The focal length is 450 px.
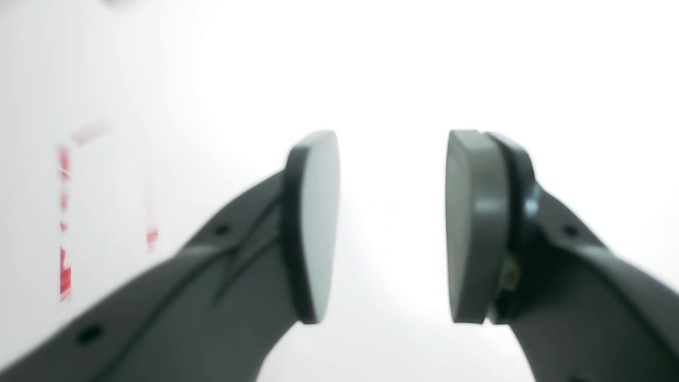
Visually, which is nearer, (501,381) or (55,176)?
(501,381)

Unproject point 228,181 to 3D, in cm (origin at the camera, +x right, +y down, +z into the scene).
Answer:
(-7.2, -0.7, 31.4)

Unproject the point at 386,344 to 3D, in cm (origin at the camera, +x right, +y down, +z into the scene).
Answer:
(2.4, 7.5, 22.0)

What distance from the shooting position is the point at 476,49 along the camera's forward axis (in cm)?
25.1

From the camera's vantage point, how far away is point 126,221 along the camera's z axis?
0.35m

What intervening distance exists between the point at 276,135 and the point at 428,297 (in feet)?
0.50

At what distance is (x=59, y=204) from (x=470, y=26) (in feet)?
1.14

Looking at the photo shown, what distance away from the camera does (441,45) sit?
264 millimetres

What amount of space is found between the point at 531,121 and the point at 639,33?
6.8 cm

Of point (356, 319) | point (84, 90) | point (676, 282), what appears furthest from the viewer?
point (84, 90)

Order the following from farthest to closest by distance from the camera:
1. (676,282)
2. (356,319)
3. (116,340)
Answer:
(356,319)
(676,282)
(116,340)

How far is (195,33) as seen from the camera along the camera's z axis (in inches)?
15.90

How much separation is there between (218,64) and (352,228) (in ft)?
0.65

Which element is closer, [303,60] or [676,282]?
[676,282]

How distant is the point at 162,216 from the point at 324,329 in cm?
15.5

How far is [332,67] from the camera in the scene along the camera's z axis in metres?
0.30

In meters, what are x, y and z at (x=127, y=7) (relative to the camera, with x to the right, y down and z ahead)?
(-0.208, -0.183, 0.480)

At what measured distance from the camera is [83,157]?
0.41 metres

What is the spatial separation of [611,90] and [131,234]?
0.32 m

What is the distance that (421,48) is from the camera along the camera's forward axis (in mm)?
271

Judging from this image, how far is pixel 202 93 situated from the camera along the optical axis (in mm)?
366

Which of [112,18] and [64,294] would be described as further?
[112,18]

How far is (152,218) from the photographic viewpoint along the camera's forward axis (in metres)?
0.34
